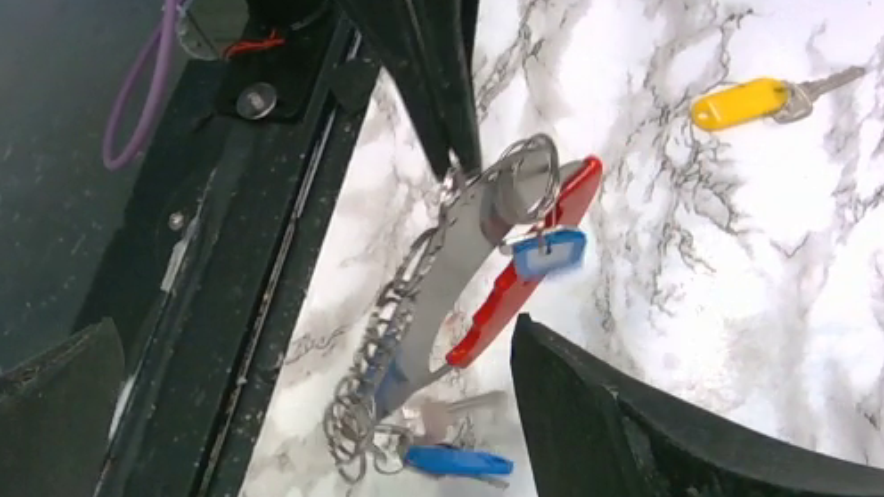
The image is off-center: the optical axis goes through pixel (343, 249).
In cm, what is the displacement from the camera's optical center to the yellow tag? Use the axes x right, y down, z forward. 22.8, -8.3, 38.2
Express the blue key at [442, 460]'s location in a fingertip-centered frame whose axes match the camera (x right, y down, z forward). Units: cm. 5.5, 8.4, 19.4
